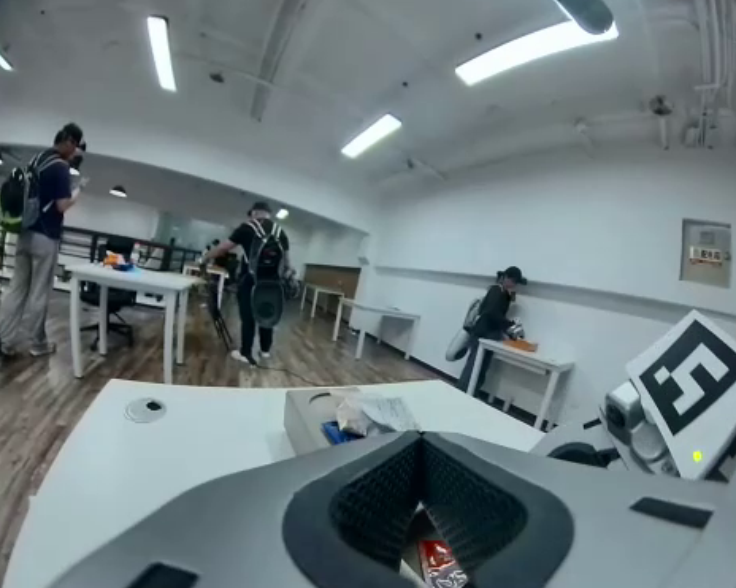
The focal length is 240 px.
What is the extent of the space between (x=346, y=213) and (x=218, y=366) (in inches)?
139.80

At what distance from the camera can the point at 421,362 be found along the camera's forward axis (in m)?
3.478

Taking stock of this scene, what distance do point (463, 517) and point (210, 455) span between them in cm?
31.4

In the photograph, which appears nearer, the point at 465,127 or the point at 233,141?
the point at 465,127

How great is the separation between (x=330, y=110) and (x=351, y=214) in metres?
1.956

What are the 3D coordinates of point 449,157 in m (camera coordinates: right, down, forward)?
(1.107, -2.015, 3.131)

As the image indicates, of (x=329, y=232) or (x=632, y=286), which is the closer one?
(x=632, y=286)

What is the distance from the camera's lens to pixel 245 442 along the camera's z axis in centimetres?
28.4

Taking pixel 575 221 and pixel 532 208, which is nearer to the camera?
pixel 575 221

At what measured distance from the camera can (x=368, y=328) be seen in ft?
15.626

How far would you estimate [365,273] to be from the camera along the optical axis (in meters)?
5.029

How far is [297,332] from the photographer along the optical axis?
4.018 meters

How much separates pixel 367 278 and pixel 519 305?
3.212 meters

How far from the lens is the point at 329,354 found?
10.464 feet

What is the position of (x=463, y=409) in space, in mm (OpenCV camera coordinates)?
(226, 283, 509)

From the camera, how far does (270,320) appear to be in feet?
7.505

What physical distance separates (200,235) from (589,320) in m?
6.881

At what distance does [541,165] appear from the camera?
7.221ft

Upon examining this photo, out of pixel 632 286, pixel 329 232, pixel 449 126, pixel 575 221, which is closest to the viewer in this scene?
pixel 632 286

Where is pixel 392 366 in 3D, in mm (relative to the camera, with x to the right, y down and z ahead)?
(317, 992, 3154)

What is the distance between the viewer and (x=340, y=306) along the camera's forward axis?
13.051 ft

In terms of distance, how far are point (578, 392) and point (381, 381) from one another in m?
2.067

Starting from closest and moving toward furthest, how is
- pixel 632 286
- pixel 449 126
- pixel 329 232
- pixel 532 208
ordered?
pixel 632 286, pixel 532 208, pixel 449 126, pixel 329 232
